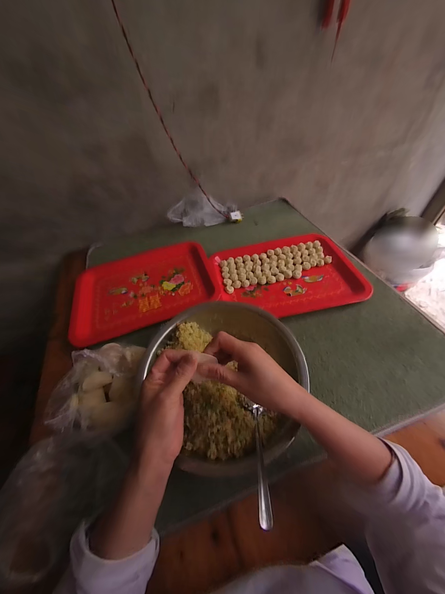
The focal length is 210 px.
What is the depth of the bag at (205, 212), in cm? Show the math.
Edge pixels: (167, 217), (236, 207)
Actual size ≈ 24.2 cm
Apparent size = √((236 − 167)² + (217 − 207)²) = 70 px
Distance = focal length × actual size ÷ apparent size = 210 × 24.2 ÷ 70 = 72.6 cm
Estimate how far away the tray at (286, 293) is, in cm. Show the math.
Edge pixels: (219, 298), (358, 270)
Actual size ≈ 38.5 cm
Apparent size = √((358 − 219)² + (298 − 270)²) = 142 px
Distance = focal length × actual size ÷ apparent size = 210 × 38.5 ÷ 142 = 56.9 cm
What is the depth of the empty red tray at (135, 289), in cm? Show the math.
Edge pixels: (70, 316), (214, 271)
Actual size ≈ 42.2 cm
Apparent size = √((214 − 70)² + (316 − 271)²) = 151 px
Distance = focal length × actual size ÷ apparent size = 210 × 42.2 ÷ 151 = 58.7 cm
